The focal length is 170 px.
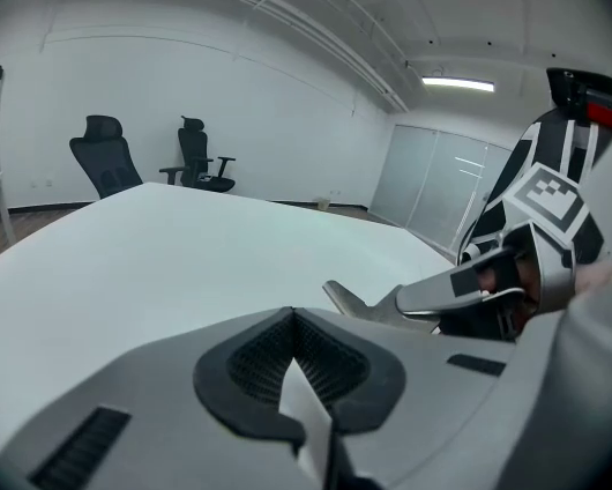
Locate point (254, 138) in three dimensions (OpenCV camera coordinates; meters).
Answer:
(-0.705, -1.490, 2.089)

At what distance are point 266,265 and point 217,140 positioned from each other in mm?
2334

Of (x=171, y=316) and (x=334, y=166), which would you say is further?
(x=334, y=166)

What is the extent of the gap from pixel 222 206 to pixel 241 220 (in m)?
0.08

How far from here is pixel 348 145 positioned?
125.16 inches

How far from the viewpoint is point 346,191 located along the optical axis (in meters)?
3.85

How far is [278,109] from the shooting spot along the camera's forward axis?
80.60 inches

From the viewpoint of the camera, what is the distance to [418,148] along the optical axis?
10.572ft

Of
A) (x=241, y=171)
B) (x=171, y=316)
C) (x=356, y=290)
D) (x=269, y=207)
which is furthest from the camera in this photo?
(x=241, y=171)

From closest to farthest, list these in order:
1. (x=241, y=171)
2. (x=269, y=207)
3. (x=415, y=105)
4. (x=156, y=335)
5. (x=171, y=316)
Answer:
(x=156, y=335)
(x=171, y=316)
(x=269, y=207)
(x=241, y=171)
(x=415, y=105)

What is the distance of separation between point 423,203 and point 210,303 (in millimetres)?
4348

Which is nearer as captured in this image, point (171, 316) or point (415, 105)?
point (171, 316)

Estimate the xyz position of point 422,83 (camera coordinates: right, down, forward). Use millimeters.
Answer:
(2380, -3050, 2243)

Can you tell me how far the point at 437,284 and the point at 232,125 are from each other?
254.4 cm

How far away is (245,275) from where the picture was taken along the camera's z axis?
0.701 ft

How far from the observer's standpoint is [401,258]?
396 millimetres

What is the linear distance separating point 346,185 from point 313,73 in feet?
7.73

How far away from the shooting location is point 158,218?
9.84 inches

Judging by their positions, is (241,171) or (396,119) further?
(396,119)

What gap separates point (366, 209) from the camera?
4606 millimetres

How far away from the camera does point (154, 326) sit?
11.4 centimetres

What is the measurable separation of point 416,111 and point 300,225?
4727 mm

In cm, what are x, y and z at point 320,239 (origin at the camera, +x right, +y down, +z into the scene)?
(3.1, -1.1, 36.9)
